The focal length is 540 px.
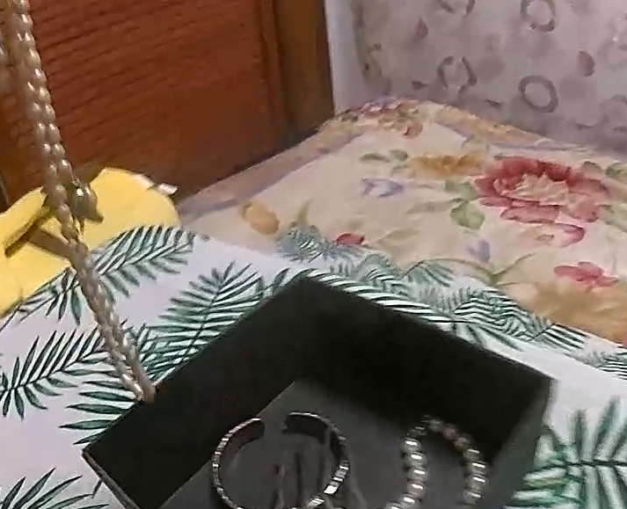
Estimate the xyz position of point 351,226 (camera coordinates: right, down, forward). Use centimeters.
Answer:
(6.6, -5.0, 96.3)

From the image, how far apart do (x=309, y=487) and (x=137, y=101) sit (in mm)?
965

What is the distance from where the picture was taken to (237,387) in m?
0.238

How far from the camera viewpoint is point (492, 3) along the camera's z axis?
1780 mm

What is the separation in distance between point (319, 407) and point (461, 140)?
3.621 feet

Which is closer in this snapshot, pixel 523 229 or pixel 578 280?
pixel 578 280

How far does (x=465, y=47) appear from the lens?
1936mm

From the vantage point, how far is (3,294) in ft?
1.894

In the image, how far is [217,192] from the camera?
1.024 metres

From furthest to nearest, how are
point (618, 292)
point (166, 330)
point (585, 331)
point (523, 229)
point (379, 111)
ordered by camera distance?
point (379, 111) > point (523, 229) > point (618, 292) > point (585, 331) > point (166, 330)

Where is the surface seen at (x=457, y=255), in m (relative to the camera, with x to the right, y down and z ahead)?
(0.230, -0.003, 0.856)

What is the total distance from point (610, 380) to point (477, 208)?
30.55 inches

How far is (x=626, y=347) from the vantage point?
1.998ft

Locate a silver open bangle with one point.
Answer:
(280, 463)

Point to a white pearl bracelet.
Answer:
(438, 472)

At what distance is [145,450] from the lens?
205 mm

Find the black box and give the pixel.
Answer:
(508, 437)

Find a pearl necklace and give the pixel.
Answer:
(42, 112)

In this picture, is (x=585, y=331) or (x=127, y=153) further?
(x=127, y=153)

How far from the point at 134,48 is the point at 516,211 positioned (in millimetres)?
794

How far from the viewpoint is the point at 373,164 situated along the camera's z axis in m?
1.142
